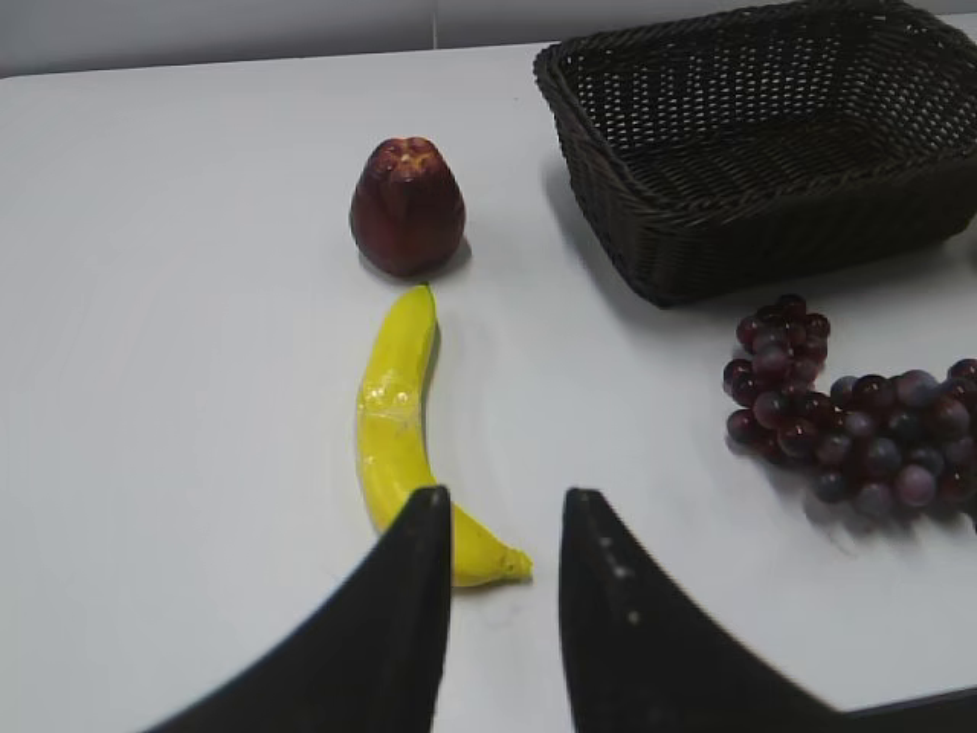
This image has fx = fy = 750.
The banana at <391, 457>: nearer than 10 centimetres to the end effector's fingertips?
nope
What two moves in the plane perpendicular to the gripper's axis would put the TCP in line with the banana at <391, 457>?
5.3 centimetres left, 10.7 centimetres down
